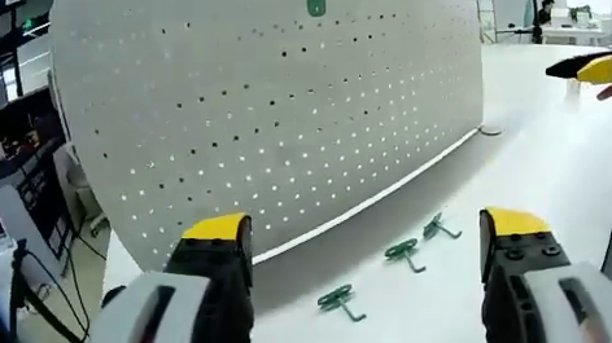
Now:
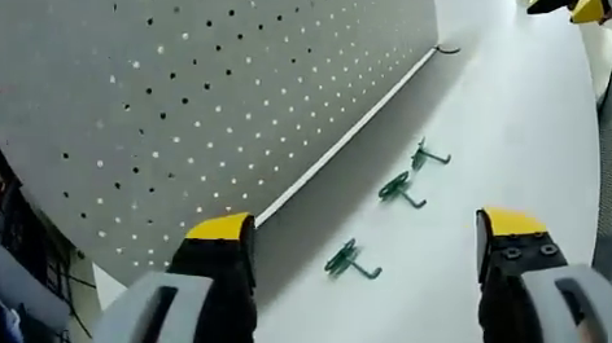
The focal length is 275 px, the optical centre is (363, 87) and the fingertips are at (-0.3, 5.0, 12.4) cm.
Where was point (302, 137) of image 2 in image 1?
[331, 191]
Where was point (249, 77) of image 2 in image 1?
[294, 131]
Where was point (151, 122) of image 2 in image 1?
[203, 147]
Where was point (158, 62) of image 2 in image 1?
[219, 103]
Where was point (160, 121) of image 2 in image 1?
[211, 148]
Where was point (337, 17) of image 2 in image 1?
[382, 91]
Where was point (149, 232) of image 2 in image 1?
[176, 231]
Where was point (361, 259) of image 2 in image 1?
[351, 304]
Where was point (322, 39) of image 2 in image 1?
[365, 109]
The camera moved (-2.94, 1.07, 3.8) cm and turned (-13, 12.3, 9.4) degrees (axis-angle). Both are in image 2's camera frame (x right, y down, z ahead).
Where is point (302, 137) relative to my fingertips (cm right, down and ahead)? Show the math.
In image 1: (331, 191)
Lens distortion: too large to triangulate
Depth ≈ 33.0 cm
Right of the camera ≈ -7.5 cm
Down from the camera ≈ 6.2 cm
From the fingertips = (right, down, depth) − fingertips = (-7.5, 6.2, 33.0) − (-0.3, 5.0, 12.4) = (-7.2, 1.2, 20.6) cm
Would closing now pinch that exact spot? no
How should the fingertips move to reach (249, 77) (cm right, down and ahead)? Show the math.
In image 1: (294, 131)
Lens distortion: too large to triangulate
Depth ≈ 26.0 cm
Right of the camera ≈ -11.4 cm
Down from the camera ≈ -1.1 cm
From the fingertips = (right, down, depth) − fingertips = (-11.4, -1.1, 26.0) − (-0.3, 5.0, 12.4) = (-11.1, -6.1, 13.6) cm
Would closing now pinch that exact spot? no
